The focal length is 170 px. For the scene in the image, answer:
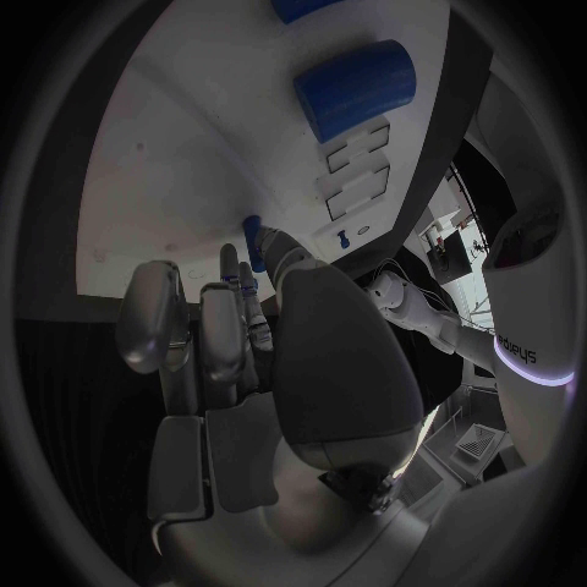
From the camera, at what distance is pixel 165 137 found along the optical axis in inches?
2.04

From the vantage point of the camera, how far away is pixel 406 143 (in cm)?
11.6

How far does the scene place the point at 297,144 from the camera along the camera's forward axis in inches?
3.96

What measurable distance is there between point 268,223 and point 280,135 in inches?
2.68

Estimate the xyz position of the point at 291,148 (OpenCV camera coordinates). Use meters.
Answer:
(0.002, -0.084, 0.102)

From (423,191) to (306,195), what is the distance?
0.795 ft

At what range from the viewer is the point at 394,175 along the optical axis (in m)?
0.158

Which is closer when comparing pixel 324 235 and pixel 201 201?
pixel 201 201

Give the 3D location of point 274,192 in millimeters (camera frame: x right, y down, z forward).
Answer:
(-13, -71, 134)

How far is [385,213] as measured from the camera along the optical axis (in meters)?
0.239

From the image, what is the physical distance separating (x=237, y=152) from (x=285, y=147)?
0.034 m

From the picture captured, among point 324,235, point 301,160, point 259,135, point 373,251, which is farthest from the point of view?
point 373,251

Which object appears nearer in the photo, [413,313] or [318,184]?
[318,184]

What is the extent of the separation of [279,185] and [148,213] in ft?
0.336

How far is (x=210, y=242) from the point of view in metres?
0.137

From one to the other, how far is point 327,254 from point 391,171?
0.171 meters

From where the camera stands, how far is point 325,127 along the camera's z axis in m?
0.064

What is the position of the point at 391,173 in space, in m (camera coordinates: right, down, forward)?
(0.122, -0.113, 0.153)

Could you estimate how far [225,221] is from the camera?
0.124m

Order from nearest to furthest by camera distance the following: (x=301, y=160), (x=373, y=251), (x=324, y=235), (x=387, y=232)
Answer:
(x=301, y=160) → (x=324, y=235) → (x=387, y=232) → (x=373, y=251)

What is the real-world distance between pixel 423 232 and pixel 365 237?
1.585 m

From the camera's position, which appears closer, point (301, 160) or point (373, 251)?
point (301, 160)

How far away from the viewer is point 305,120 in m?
0.085
